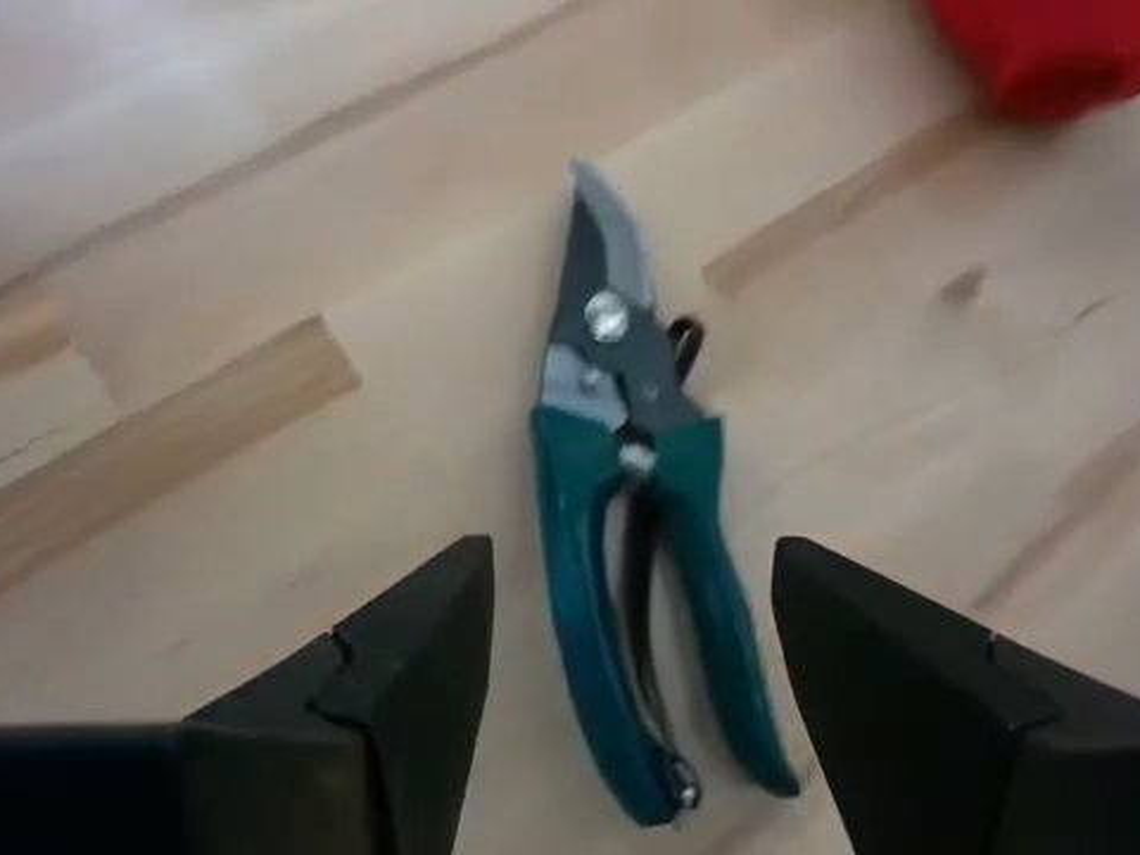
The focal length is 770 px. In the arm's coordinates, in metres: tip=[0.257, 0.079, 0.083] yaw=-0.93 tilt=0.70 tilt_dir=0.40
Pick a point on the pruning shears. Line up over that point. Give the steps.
Pruning shears: pixel (637, 535)
Spot straight below the gripper: (555, 616)
Error right in the image ≈ 0.021 m
Error up in the image ≈ 0.020 m
Image right, in the arm's axes = (cos(yaw), sin(yaw)) = (cos(-0.93), sin(-0.93)) = (0.598, -0.802)
Image up, in the arm's axes = (-sin(yaw), cos(yaw)) = (0.802, 0.598)
Move = error right × image right + error up × image up = 0.021 × (0.598, -0.802) + 0.020 × (0.802, 0.598) = (0.029, -0.005) m
Target = tip + move = (0.257, 0.079) + (0.029, -0.005) = (0.286, 0.074) m
Length of the move = √(0.029² + (-0.005)²) = 0.029 m
Lined up before the move (within 0.02 m)? 0.029 ≥ 0.02, so no
